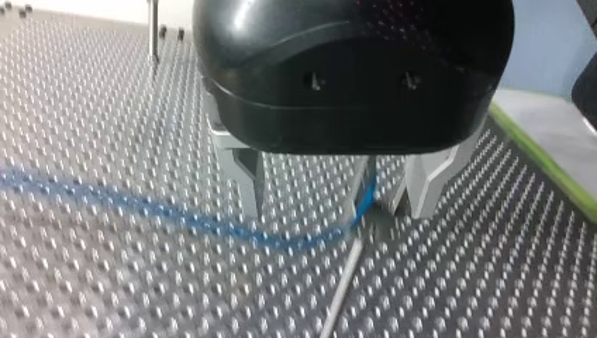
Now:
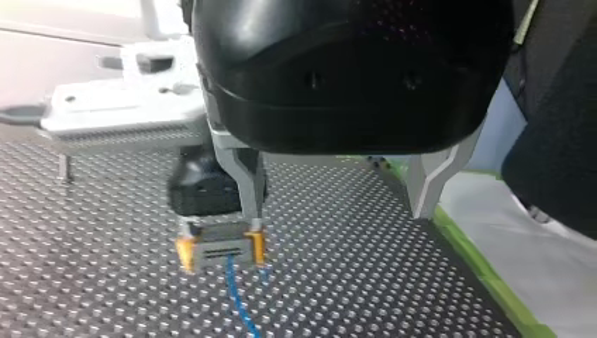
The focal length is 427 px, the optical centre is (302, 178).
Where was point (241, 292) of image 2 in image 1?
hidden
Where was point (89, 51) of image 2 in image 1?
out of view
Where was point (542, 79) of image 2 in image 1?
out of view
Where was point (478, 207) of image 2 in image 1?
[544, 121]
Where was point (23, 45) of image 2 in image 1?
out of view
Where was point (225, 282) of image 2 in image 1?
hidden
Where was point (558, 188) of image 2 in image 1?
out of view
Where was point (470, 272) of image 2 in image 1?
[533, 164]
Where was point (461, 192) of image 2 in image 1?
[527, 108]
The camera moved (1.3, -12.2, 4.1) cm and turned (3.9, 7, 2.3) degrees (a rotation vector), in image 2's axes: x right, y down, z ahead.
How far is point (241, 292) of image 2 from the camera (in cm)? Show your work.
Same point in image 1: hidden, so can't triangulate
Estimated depth ≈ 47.0 cm
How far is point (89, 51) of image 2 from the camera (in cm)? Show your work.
Same point in image 1: out of view, so can't triangulate
Estimated depth ≈ 103.3 cm
